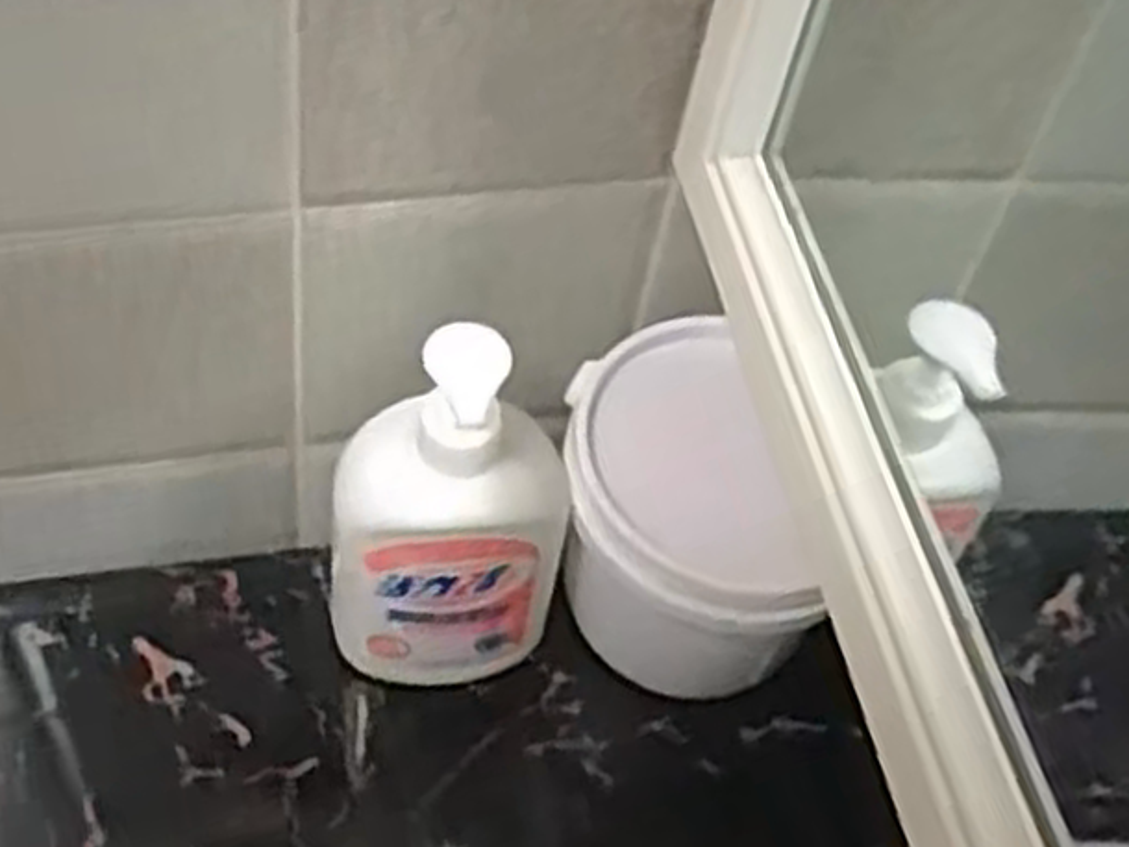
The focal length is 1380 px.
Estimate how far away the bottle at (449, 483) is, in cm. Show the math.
Opposite edges: (459, 321), (442, 688)
Physical size ≈ 14.5 cm
Size in the image = sqrt((459 - 442)^2 + (688 - 321)^2) = 367 px
Distance from the camera = focal length * physical size / size in the image = 1380 * 14.5 / 367 = 54.5 cm
